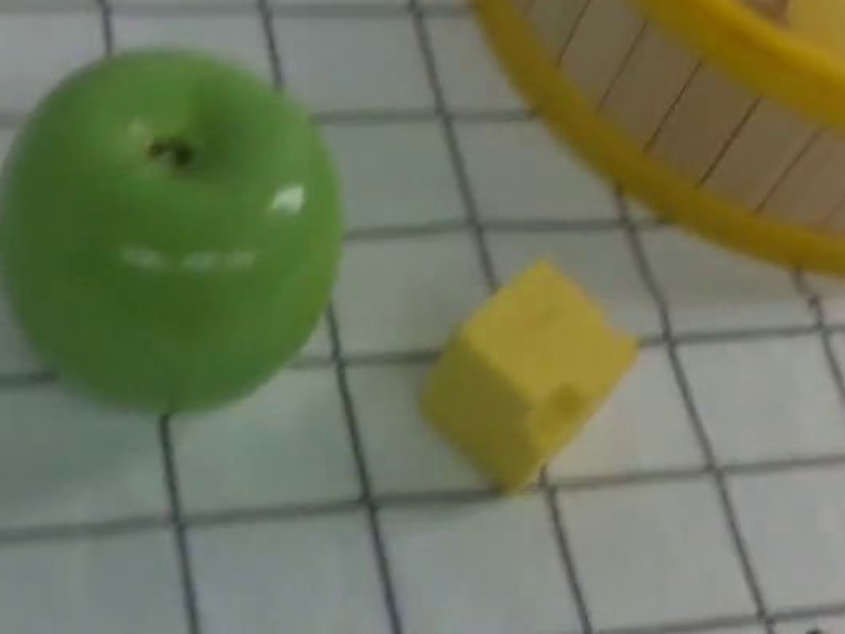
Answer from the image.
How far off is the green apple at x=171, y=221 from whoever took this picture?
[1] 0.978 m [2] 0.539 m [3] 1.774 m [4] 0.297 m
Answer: [4]
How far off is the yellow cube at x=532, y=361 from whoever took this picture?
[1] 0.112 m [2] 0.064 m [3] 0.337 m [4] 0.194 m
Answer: [3]
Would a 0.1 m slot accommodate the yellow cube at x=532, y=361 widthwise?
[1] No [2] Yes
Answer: [2]
